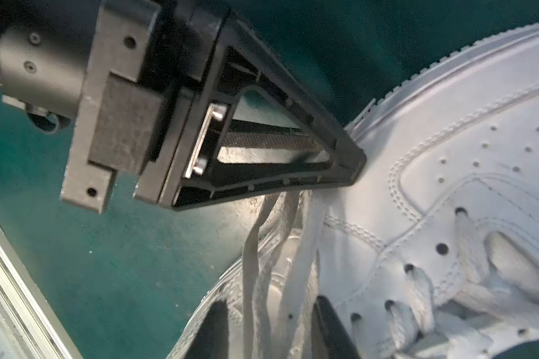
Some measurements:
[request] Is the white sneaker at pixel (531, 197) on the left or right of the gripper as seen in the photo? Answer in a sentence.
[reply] In this image, the white sneaker at pixel (531, 197) sits on the gripper's right.
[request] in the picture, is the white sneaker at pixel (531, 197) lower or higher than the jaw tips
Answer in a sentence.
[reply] The white sneaker at pixel (531, 197) is higher in the picture.
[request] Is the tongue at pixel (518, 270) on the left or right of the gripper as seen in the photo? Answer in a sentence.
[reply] In this image, the tongue at pixel (518, 270) sits on the gripper's right.
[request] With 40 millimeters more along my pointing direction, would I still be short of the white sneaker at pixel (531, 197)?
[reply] no
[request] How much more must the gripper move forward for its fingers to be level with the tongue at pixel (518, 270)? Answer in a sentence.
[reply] Measured along the approach axis, the fingertips are short of the tongue at pixel (518, 270) by 9 millimeters.
